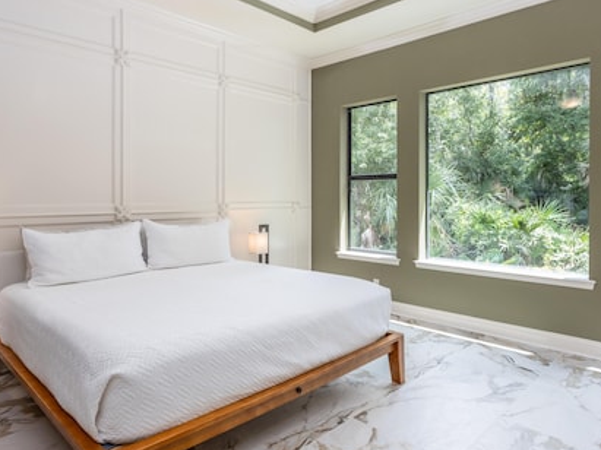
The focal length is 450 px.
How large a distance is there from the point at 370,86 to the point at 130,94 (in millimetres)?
2423

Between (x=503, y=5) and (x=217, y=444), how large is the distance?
388 cm

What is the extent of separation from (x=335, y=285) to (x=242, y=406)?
3.87 ft

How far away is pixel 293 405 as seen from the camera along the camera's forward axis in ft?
8.67

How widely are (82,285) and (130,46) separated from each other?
2060mm

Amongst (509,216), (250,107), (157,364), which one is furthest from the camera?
(250,107)

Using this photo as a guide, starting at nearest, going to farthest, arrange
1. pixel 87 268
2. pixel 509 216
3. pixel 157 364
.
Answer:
1. pixel 157 364
2. pixel 87 268
3. pixel 509 216

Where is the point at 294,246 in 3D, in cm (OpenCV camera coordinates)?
(-7, 25, 524)

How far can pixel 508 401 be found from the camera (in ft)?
8.79

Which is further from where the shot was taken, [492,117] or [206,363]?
[492,117]

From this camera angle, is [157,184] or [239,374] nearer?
[239,374]

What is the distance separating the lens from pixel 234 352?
201 centimetres

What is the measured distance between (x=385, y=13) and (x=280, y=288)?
105 inches

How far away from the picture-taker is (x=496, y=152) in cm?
398

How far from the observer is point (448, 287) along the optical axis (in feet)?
13.8

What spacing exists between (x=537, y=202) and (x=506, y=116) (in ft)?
2.63

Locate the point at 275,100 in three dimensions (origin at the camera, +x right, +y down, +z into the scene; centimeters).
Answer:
(-28, -140, 494)

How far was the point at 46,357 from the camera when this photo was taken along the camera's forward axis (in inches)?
82.1

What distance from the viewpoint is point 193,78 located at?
13.7 ft

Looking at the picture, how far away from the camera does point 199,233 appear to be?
3866 millimetres

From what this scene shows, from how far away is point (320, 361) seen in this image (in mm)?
2423

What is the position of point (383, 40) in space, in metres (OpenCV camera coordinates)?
(0.85, -1.90, 4.54)

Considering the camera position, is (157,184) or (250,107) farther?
(250,107)
